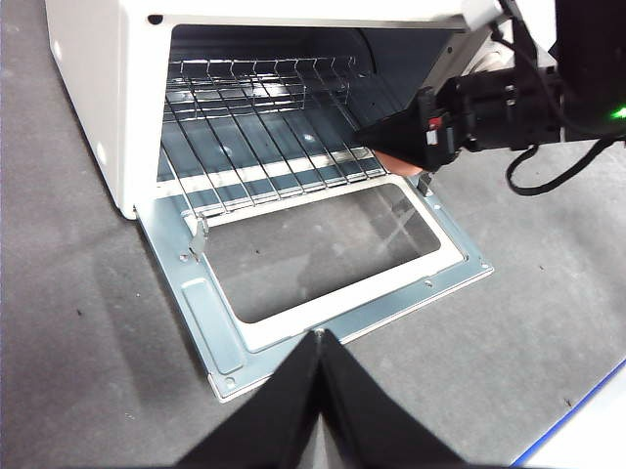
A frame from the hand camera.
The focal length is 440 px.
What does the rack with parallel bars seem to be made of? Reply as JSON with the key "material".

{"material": "metal"}

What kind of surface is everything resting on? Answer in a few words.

a dark grey, flat surface

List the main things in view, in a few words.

toaster oven, wire rack, robot arm, orange-brown object

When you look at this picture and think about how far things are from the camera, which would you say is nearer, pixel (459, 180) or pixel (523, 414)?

Looks like pixel (523, 414).

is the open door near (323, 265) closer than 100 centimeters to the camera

Yep

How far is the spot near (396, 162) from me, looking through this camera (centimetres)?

Roughly 42.4 centimeters from the viewpoint.

